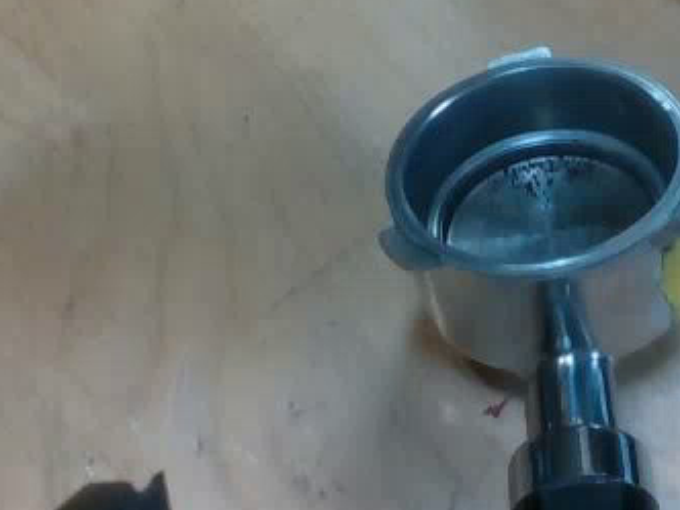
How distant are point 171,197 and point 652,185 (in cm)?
11.4

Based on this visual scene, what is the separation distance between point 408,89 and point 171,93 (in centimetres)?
5.9

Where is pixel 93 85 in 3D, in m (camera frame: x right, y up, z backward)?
(-0.061, 0.043, -0.324)

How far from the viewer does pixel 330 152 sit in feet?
0.976

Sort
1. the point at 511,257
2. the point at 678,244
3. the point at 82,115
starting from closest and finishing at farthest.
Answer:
1. the point at 678,244
2. the point at 511,257
3. the point at 82,115

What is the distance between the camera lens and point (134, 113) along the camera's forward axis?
31.6 centimetres

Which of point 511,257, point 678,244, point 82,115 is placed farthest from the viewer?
point 82,115

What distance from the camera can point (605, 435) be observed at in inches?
8.38

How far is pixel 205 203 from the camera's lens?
0.294 meters

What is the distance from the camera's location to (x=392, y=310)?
0.874ft

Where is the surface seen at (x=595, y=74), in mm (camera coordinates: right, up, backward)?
(51, 36, -247)

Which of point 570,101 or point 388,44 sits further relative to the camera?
point 388,44

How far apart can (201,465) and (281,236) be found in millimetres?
58

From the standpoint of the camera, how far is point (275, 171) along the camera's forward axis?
297 mm

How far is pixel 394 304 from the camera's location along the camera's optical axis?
268 mm

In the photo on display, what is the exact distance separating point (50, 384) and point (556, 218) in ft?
0.361

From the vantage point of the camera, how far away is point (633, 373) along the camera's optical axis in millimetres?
247

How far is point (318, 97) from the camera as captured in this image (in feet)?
1.017

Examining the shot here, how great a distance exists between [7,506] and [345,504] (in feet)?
0.216

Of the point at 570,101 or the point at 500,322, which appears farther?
the point at 570,101

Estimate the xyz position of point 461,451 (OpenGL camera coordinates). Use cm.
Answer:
(2.4, -3.8, -24.3)

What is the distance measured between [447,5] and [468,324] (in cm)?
12.2

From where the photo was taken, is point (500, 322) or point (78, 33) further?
point (78, 33)
